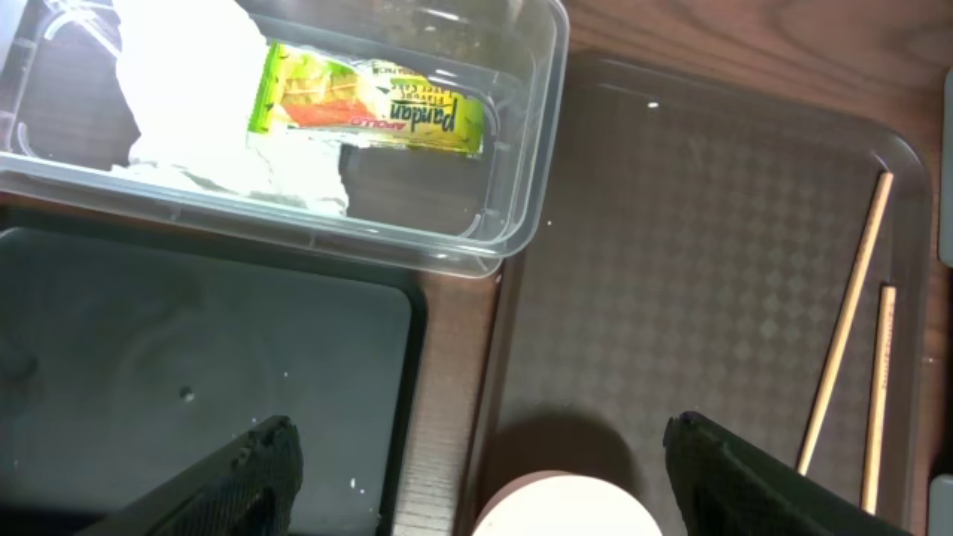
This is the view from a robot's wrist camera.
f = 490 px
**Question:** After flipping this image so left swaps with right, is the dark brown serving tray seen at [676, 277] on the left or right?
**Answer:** left

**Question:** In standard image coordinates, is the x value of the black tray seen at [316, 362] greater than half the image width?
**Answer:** no

